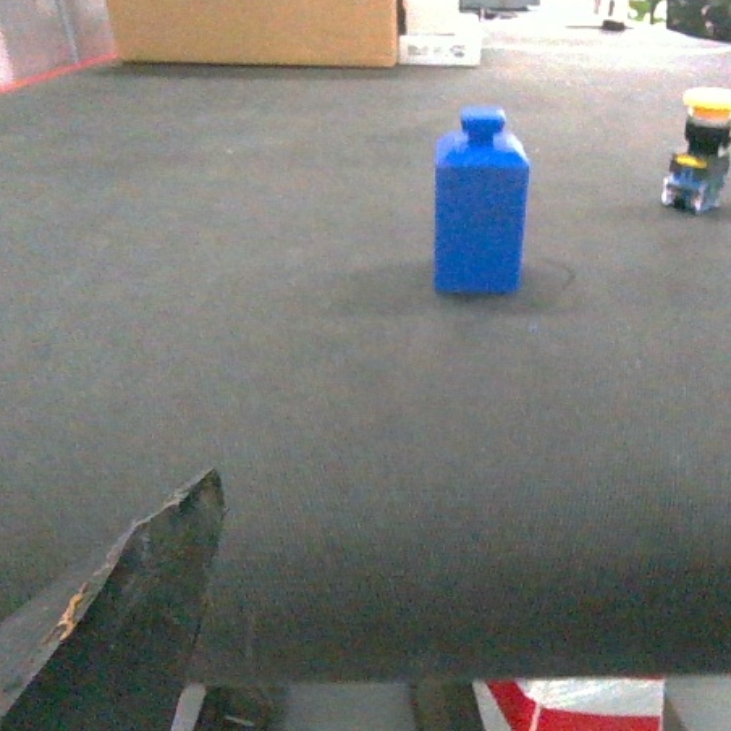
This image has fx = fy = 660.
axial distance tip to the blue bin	252 mm
